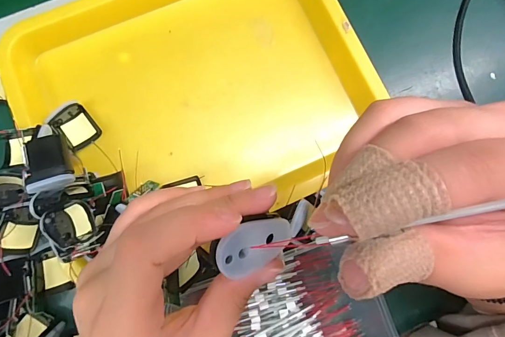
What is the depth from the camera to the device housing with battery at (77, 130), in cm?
32.9
